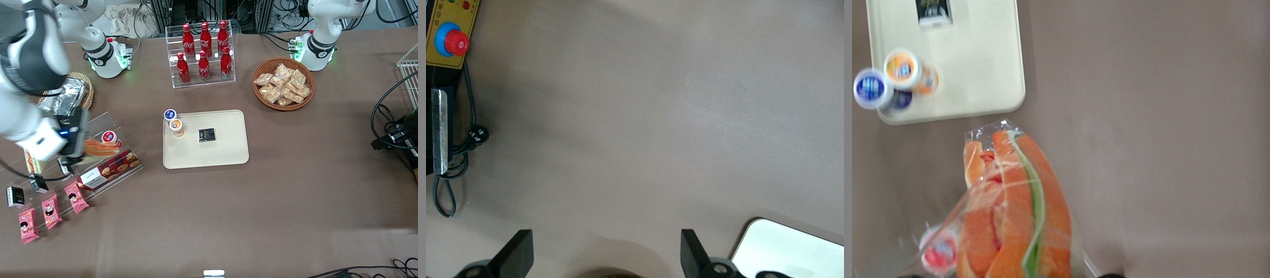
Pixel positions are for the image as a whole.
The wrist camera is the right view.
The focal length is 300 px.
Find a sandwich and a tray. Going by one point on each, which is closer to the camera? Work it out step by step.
Sandwich: pixel (1016, 209), depth ≈ 12.0 cm
Tray: pixel (984, 54), depth ≈ 52.2 cm
Depths: 12.0 < 52.2
Answer: sandwich
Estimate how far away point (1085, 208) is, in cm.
51.5
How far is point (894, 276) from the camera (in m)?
0.534
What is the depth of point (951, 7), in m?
0.525
